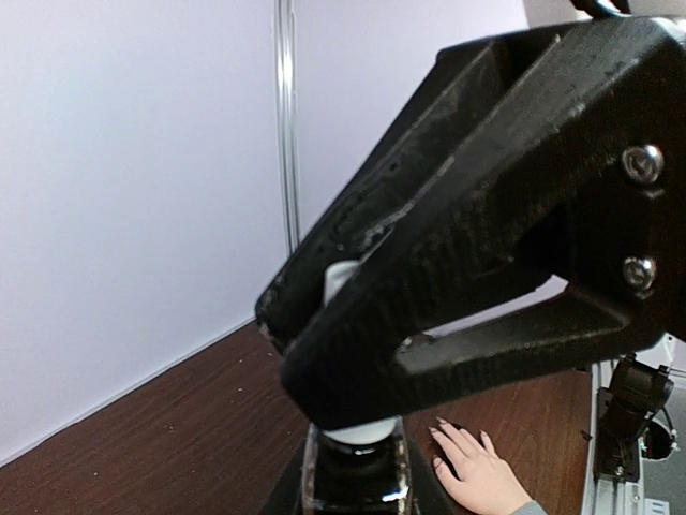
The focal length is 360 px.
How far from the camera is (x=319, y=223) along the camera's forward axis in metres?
0.064

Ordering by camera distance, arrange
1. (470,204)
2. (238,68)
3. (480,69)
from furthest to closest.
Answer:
(238,68)
(480,69)
(470,204)

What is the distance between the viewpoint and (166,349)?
0.643 metres

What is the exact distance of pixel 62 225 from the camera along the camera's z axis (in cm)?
43.8

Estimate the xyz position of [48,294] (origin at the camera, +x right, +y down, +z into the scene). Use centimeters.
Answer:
(-47.9, 4.1, 42.9)

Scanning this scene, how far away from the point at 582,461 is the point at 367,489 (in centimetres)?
49.9

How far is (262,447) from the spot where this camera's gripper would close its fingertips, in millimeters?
425

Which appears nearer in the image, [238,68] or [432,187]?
[432,187]

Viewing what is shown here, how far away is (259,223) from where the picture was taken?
81.7 cm

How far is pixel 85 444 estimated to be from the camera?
1.339 feet

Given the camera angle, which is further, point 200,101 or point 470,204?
point 200,101

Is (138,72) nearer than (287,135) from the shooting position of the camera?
Yes

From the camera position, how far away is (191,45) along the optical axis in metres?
0.559

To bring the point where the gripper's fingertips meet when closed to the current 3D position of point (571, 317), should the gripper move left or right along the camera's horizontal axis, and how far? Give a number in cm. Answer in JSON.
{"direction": "right", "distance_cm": 4.3}

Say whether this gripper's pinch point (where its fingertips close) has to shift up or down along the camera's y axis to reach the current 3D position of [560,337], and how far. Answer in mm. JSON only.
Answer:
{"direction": "up", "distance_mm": 40}

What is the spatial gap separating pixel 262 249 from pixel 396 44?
1.782 ft

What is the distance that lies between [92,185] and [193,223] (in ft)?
0.733

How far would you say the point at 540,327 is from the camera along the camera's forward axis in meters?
0.062

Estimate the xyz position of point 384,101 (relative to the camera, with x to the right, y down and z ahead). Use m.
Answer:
(0.064, -0.337, 0.673)

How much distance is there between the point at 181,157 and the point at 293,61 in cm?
36.1

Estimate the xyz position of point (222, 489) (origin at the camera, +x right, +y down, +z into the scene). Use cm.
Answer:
(-16.4, 27.8, 37.7)

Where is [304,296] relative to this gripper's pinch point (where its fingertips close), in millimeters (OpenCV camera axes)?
(-9, -48, -32)

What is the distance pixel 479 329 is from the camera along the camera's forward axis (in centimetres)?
6.3

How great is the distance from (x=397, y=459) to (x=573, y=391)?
0.608 metres

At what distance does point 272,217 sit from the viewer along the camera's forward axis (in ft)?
2.773

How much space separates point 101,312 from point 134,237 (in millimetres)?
145

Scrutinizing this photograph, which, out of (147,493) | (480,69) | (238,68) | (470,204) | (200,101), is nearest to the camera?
(470,204)
